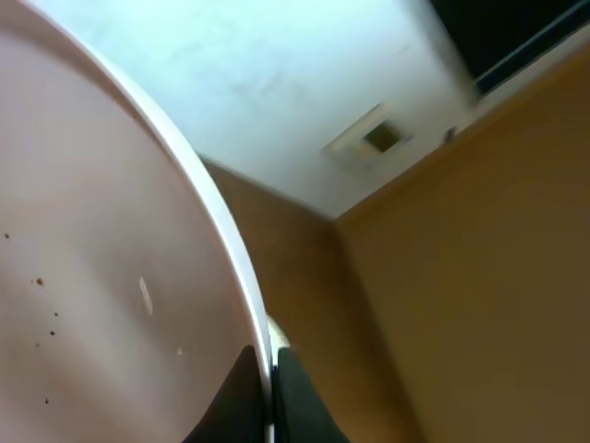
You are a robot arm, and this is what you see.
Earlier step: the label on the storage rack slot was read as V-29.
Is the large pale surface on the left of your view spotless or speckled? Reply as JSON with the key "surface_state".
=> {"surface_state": "speckled"}
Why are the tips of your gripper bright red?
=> They aren't red; they're black.
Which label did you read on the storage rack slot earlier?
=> The label on the storage rack slot was V-29.
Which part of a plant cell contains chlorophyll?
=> The chloroplasts
how far the white dirty plate located at x=12, y=271 from the spot at x=275, y=321
(in centimetres) Roughly is fine.
=> The distance from the white dirty plate located at x=12, y=271 to the spot at x=275, y=321 is 46 cm.
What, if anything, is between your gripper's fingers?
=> My gripper is at the rim of a large, whitish, plate-like object.
